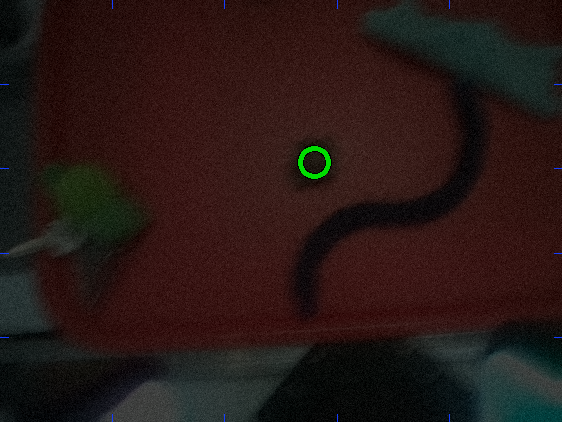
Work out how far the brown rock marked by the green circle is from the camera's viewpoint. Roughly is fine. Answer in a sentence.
The distance from the camera to the brown rock marked by the green circle is 285 mm.
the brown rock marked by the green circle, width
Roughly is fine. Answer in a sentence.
A grasp on the brown rock marked by the green circle requires a jaw opening of about 31 mm.
